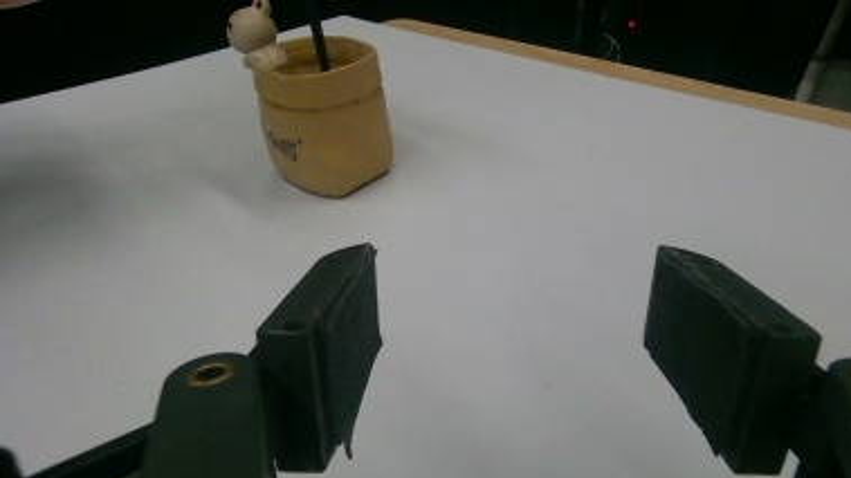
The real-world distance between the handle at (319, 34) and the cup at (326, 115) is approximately 5.2 centimeters.
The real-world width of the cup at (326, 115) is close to 7.6 centimeters.
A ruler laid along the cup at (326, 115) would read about 10.8 centimeters.
